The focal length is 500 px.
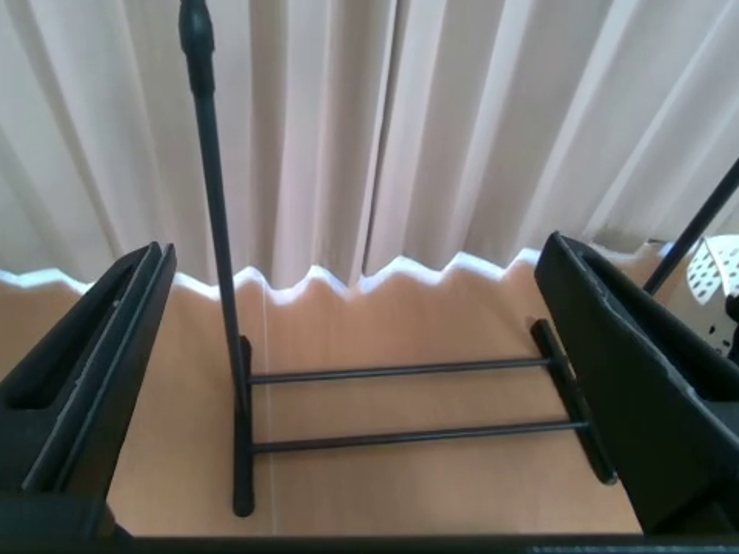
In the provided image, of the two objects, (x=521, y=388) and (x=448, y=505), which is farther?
(x=521, y=388)

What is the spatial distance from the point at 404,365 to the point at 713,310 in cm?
62.7

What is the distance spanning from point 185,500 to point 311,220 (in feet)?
2.234

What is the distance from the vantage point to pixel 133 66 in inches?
35.77

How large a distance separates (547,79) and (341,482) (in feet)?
3.079

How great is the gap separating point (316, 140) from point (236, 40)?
26.3 cm

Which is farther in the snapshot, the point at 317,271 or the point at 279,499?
the point at 317,271

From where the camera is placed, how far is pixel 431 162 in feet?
3.910

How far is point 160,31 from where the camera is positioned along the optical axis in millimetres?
851

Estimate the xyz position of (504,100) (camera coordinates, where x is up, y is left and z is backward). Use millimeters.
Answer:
(390, -293, -1141)

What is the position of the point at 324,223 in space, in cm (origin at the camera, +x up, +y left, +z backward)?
(13.4, 11.6, -125.1)

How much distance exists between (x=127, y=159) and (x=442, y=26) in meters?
0.696

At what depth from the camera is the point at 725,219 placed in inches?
61.74

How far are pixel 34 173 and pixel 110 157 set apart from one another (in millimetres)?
176

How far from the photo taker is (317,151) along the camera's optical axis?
1.096 metres

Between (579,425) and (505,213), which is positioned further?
(505,213)

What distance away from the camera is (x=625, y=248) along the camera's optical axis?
1547 millimetres

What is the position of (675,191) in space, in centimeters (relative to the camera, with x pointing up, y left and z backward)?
(22.2, -78.4, -138.0)

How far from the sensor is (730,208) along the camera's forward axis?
153.2 centimetres

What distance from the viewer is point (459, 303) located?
1.399 meters

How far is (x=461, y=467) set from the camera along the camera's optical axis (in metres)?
1.082
